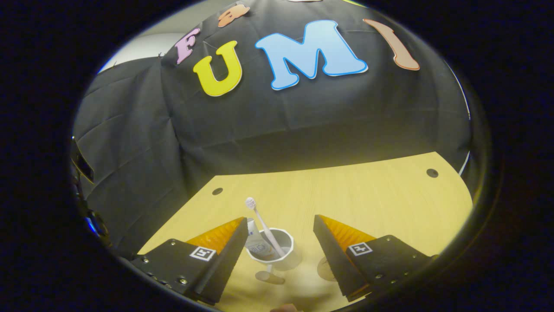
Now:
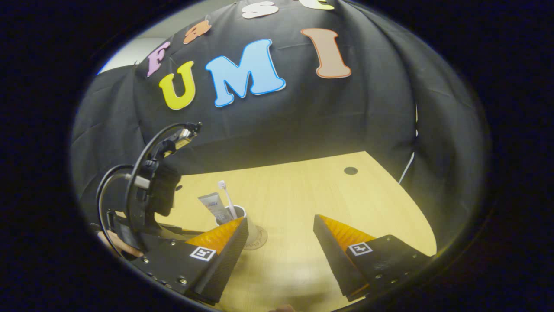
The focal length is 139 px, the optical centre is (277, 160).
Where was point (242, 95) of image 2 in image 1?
[311, 75]
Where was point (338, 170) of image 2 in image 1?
[420, 172]
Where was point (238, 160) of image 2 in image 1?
[301, 159]
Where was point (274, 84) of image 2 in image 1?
[353, 66]
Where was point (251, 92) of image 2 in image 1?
[324, 72]
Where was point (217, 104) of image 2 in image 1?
[275, 86]
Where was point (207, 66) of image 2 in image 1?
[258, 44]
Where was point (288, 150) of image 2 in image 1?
[367, 148]
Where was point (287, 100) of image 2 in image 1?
[370, 86]
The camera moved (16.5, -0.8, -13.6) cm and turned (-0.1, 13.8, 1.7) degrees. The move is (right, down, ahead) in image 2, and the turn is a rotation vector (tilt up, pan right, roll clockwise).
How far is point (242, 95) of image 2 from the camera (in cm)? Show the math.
Same point in image 1: (311, 75)
Lens distortion: too large to triangulate
Estimated depth ≈ 54.0 cm
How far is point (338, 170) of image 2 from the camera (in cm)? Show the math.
Same point in image 1: (420, 172)
Lens distortion: too large to triangulate
Estimated depth ≈ 51.3 cm
